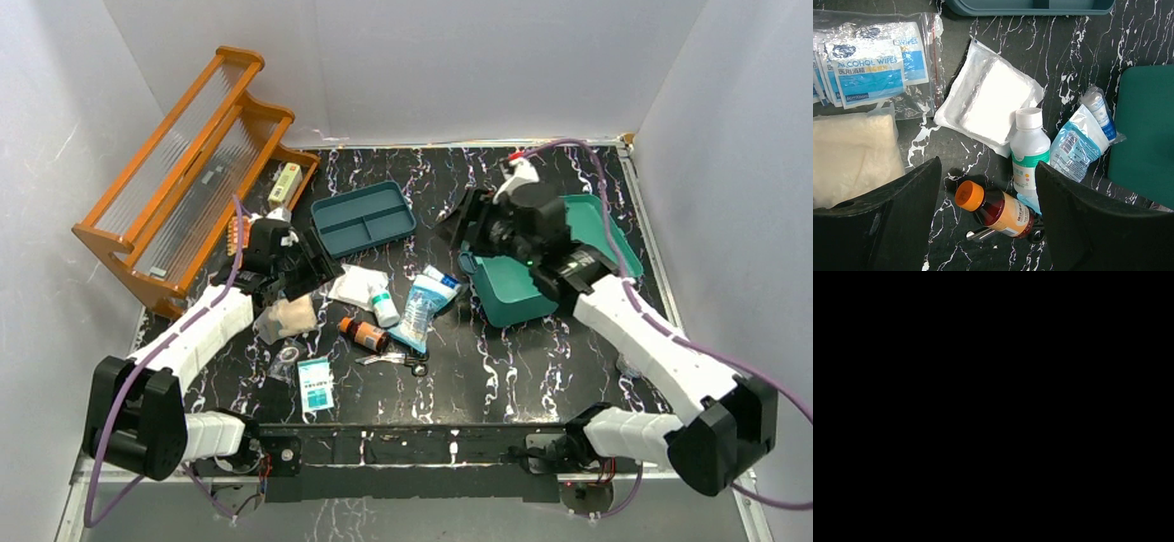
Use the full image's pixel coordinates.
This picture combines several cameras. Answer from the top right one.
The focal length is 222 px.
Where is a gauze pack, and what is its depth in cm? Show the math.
Location: (988, 104)
Opposite edges: (972, 138), (1009, 63)
Apparent span = √((1009 − 972)² + (138 − 63)²) = 84 px
Actual span ≈ 8.7 cm
Depth = focal length × actual span / apparent span = 222 × 8.7 / 84 = 23.0 cm
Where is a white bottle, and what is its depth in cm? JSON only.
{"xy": [1028, 149], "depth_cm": 23.8}
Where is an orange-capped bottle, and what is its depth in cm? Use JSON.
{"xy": [999, 209], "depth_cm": 23.3}
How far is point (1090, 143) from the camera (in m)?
0.30
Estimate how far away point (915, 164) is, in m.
0.22
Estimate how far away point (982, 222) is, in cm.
23.7
